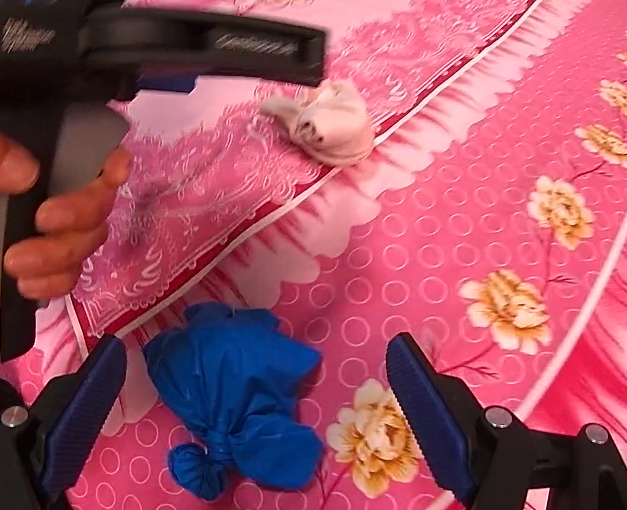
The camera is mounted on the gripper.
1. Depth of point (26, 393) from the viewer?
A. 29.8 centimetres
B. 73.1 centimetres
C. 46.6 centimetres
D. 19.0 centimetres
D.
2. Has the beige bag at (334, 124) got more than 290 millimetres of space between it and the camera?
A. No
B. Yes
A.
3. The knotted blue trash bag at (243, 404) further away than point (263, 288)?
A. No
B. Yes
A.
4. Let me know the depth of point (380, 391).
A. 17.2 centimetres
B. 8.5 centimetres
A.
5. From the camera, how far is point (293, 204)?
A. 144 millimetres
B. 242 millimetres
B.
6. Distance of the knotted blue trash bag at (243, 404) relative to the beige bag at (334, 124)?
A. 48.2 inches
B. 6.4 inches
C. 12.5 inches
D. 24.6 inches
B.
